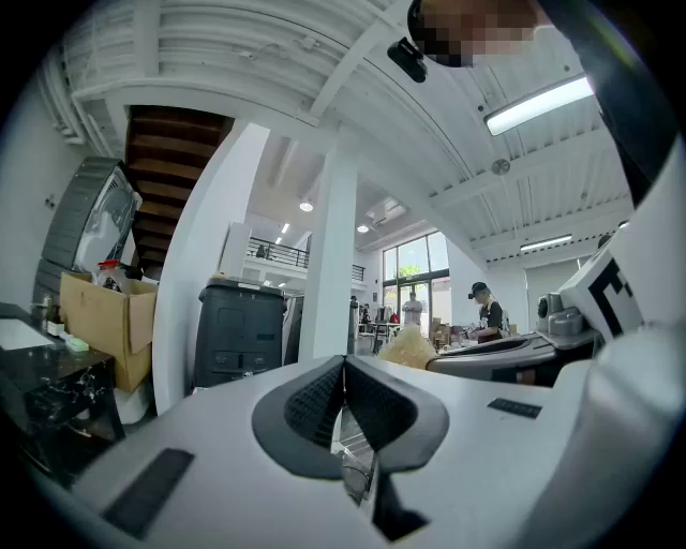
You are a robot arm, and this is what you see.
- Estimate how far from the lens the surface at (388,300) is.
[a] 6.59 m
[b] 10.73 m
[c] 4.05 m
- a
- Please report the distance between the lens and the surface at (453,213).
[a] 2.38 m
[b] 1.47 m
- a
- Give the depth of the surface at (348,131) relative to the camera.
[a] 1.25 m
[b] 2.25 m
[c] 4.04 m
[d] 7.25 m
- a
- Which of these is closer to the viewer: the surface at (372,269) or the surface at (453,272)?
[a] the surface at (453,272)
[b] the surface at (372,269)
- a
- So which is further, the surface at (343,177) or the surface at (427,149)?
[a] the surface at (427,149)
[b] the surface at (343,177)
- a
